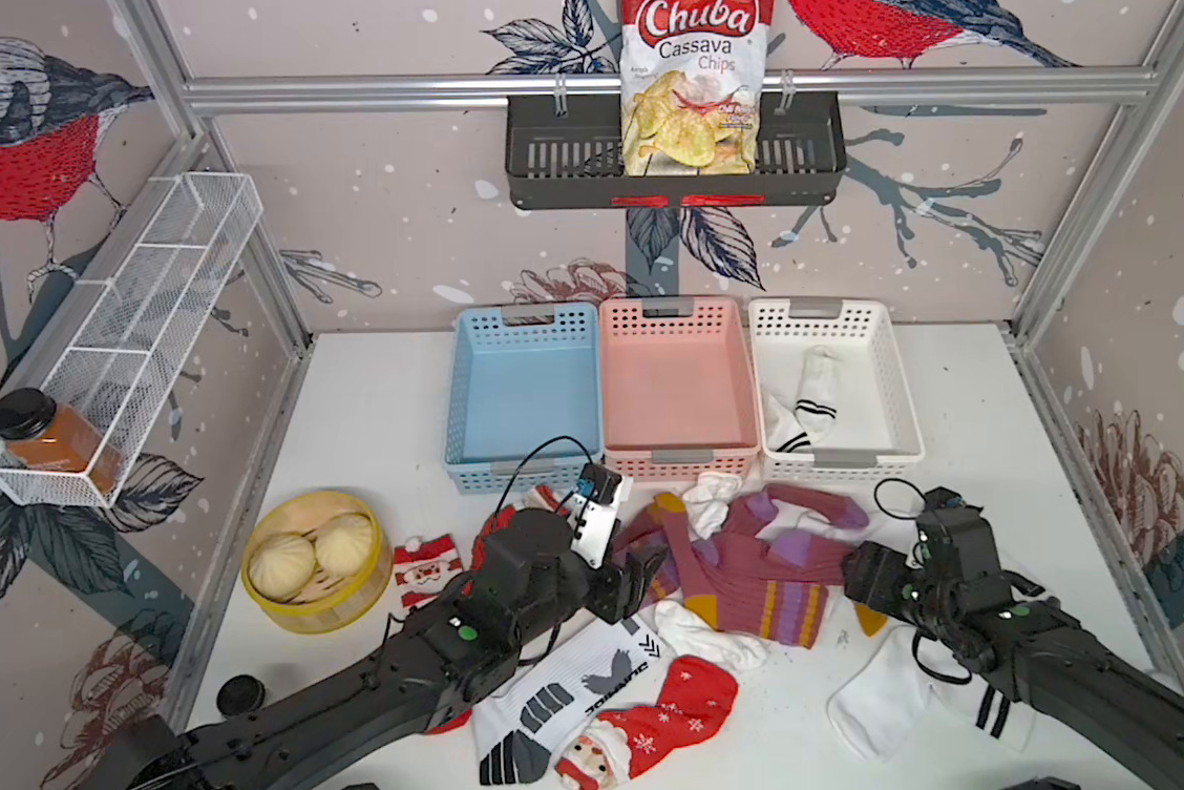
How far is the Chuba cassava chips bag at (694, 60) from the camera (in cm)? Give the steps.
Edges: (621, 60), (767, 60)
Actual span ≈ 16.7 cm
Span in the image = 767 − 621 = 146 px
Focal length ≈ 760 px
Distance from the camera = focal length × actual span ÷ span in the image = 760 × 16.7 ÷ 146 = 86.9 cm
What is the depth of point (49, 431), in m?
0.610
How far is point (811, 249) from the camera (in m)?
1.192
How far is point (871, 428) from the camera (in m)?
1.102
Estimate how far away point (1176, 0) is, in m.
0.883
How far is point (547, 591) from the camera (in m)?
0.641
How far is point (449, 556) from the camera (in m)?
0.968
